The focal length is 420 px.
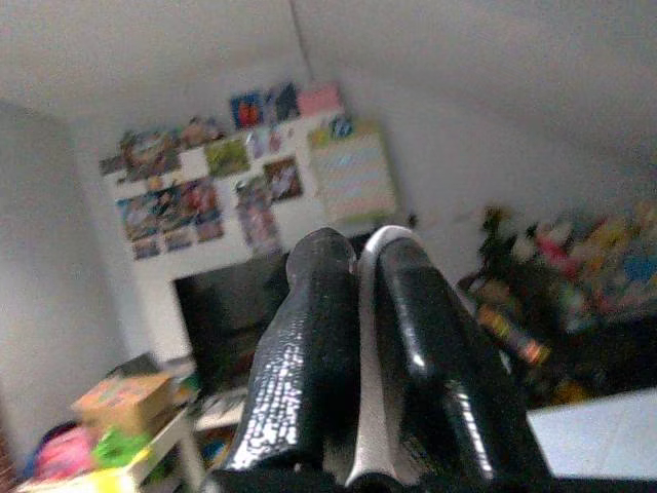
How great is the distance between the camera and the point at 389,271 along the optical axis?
77 millimetres

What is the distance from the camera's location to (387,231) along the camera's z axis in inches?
3.79

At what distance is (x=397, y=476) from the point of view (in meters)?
0.07

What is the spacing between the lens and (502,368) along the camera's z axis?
0.232 feet

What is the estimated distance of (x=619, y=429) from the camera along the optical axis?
2.053 feet

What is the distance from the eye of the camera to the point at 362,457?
0.07 m

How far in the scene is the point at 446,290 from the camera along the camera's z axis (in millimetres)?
71
